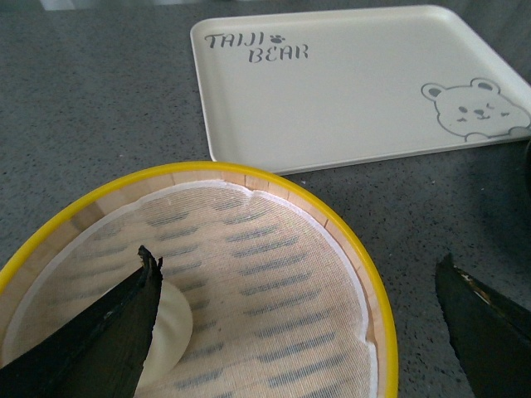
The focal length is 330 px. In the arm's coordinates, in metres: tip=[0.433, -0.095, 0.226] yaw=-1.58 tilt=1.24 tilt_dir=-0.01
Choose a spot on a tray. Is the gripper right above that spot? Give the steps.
Tray: pixel (307, 91)
Going straight down, the gripper lands at: (278, 375)
Error right in the picture ≈ 0.040 m
Error up in the picture ≈ 0.302 m
Picture right, in the arm's axes = (cos(yaw), sin(yaw)) = (cos(-1.58), sin(-1.58)) = (-0.009, -1.000)
Picture up, in the arm's axes = (-sin(yaw), cos(yaw)) = (1.000, -0.009)
Move = error right × picture right + error up × picture up = 0.040 × (-0.009, -1.000) + 0.302 × (1.000, -0.009) = (0.302, -0.043) m
Target = tip + move = (0.433, -0.095) + (0.302, -0.043) = (0.735, -0.138) m
Distance to move = √(0.302² + (-0.043)²) = 0.305 m
Lined up (within 0.02 m)? 0.305 ≥ 0.02, so no
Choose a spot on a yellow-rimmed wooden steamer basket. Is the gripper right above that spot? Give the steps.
Yellow-rimmed wooden steamer basket: pixel (280, 285)
Going straight down, the gripper lands at: (278, 375)
Error right in the picture ≈ 0.003 m
Error up in the picture ≈ 0.054 m
Picture right, in the arm's axes = (cos(yaw), sin(yaw)) = (cos(-1.58), sin(-1.58)) = (-0.009, -1.000)
Picture up, in the arm's axes = (-sin(yaw), cos(yaw)) = (1.000, -0.009)
Move = error right × picture right + error up × picture up = 0.003 × (-0.009, -1.000) + 0.054 × (1.000, -0.009) = (0.054, -0.003) m
Target = tip + move = (0.433, -0.095) + (0.054, -0.003) = (0.487, -0.098) m
Distance to move = √(0.054² + (-0.003)²) = 0.054 m
Lined up (within 0.02 m)? 0.054 ≥ 0.02, so no
